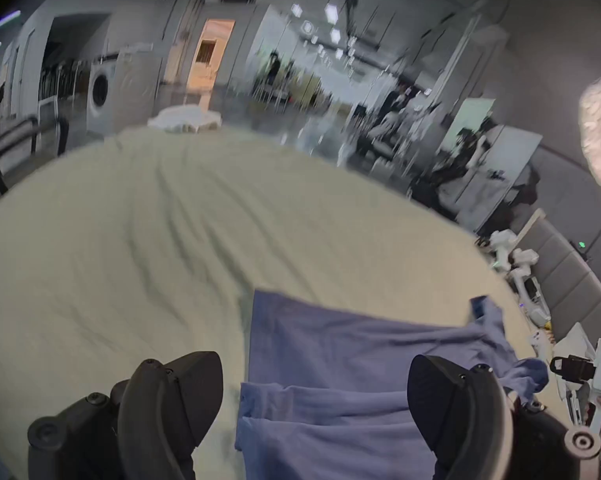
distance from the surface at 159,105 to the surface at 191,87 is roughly 2737 millimeters
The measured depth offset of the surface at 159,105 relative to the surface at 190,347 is 2853 millimeters.
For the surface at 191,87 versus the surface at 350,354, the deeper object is the surface at 191,87.
